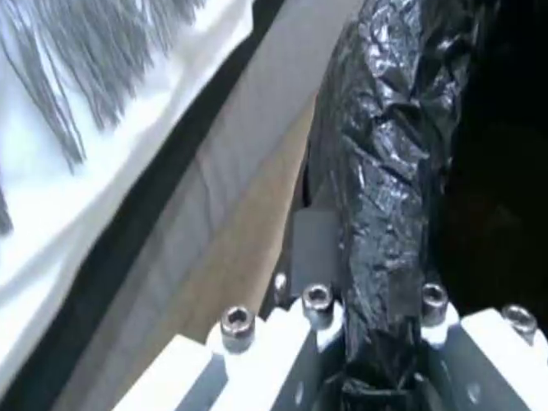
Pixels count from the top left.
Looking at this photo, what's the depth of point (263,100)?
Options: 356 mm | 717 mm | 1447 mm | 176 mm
717 mm
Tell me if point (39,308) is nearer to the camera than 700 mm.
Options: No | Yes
Yes
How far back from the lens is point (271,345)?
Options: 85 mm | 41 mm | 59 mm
85 mm
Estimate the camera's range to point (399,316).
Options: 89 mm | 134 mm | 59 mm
89 mm
